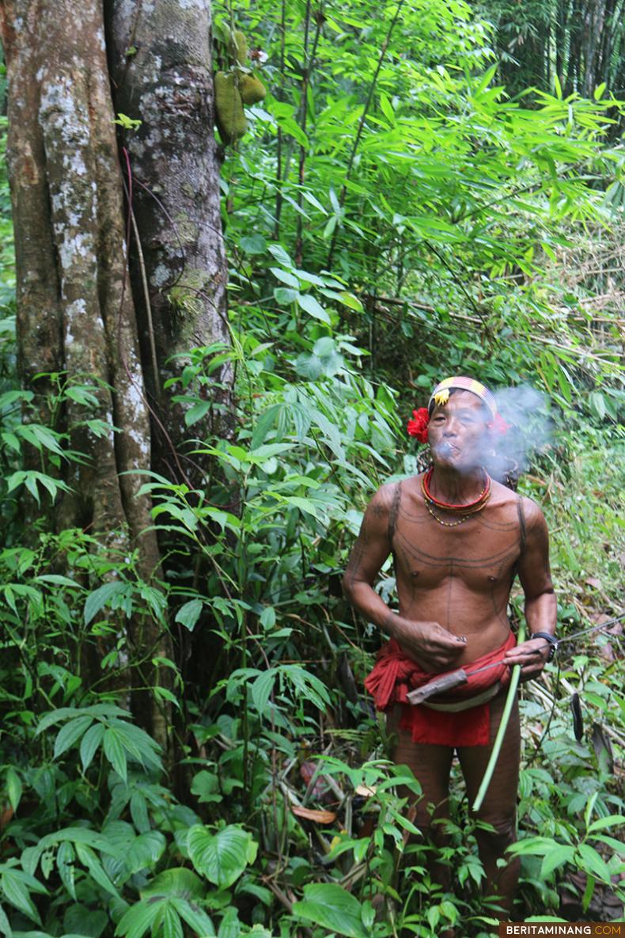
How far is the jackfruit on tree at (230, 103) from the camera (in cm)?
297.3
